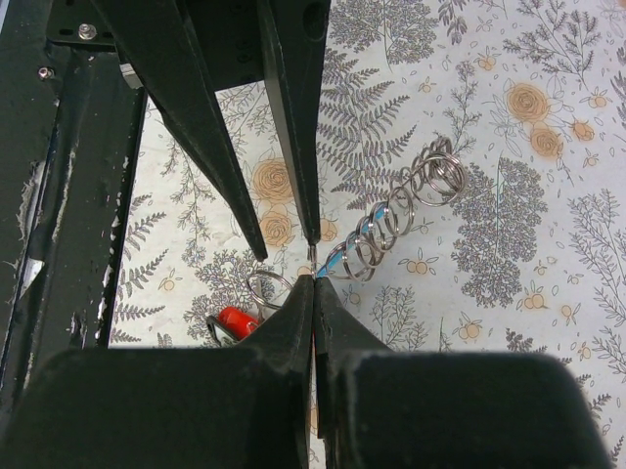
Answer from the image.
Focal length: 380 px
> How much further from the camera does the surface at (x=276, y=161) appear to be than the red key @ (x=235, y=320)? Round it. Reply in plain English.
Depth difference is 4 centimeters.
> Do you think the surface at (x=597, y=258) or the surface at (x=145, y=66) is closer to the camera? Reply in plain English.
The surface at (x=145, y=66), it seems.
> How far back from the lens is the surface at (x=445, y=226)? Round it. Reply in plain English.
It's roughly 31 centimeters from the lens.
